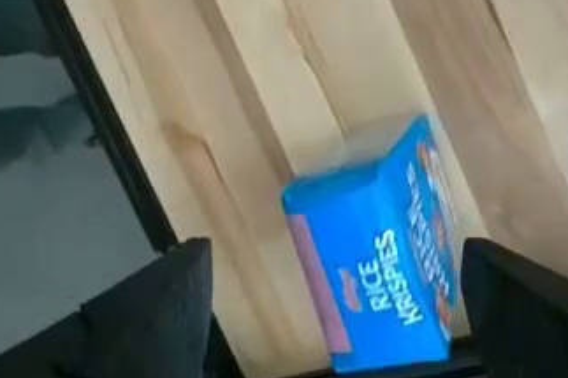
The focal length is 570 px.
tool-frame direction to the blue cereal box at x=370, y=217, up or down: Down.
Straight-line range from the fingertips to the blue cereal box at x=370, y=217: 7.9 centimeters.
